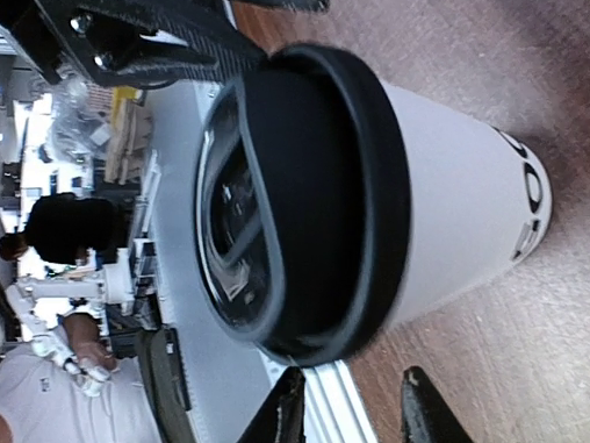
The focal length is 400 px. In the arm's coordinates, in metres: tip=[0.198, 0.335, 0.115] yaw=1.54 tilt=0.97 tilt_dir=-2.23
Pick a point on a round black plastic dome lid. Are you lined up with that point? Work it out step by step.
Round black plastic dome lid: at (383, 165)
Going straight down, the gripper lands at: (529, 307)
Offset right in the picture ≈ 0.024 m (measured parallel to the ground, though from here the point appears left of the landing spot)
Offset up in the picture ≈ 0.054 m
Picture right, in the arm's axes = (cos(yaw), sin(yaw)) = (cos(1.54), sin(1.54)) = (0.031, 1.000)
Picture up, in the arm's axes = (-sin(yaw), cos(yaw)) = (-1.000, 0.031)
Move = offset right × picture right + offset up × picture up = 0.024 × (0.031, 1.000) + 0.054 × (-1.000, 0.031) = (-0.053, 0.026) m
New position = tip + move = (0.198, 0.335) + (-0.053, 0.026) = (0.145, 0.361) m
Distance to move = √((-0.053)² + 0.026²) = 0.059 m
Lined up (within 0.02 m)? 0.059 ≥ 0.02, so no
